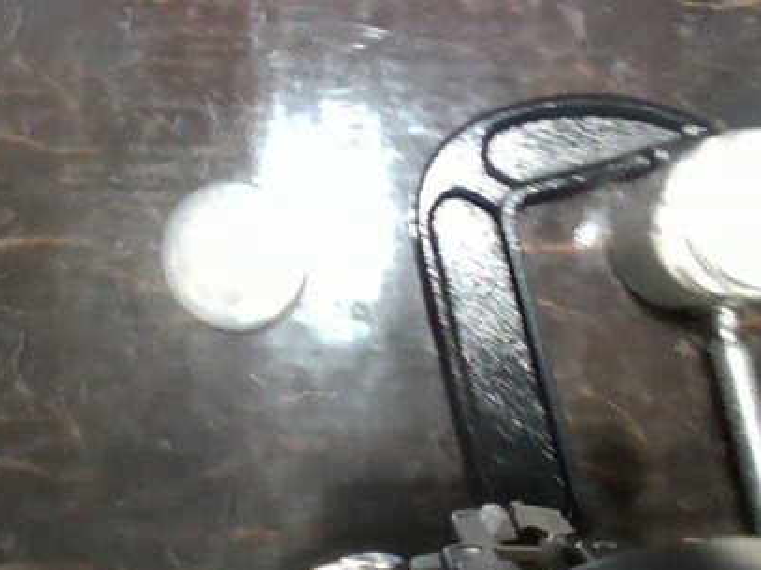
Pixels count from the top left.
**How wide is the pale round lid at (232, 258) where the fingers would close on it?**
2.4 inches

